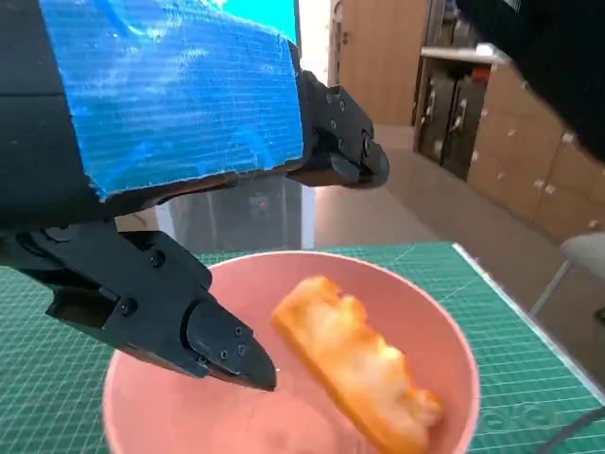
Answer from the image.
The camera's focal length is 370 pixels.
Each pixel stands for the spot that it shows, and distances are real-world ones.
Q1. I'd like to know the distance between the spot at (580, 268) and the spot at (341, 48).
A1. around 9.7 feet

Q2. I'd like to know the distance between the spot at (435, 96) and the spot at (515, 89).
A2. around 3.0 feet

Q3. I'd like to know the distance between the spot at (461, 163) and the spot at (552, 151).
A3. around 2.6 feet

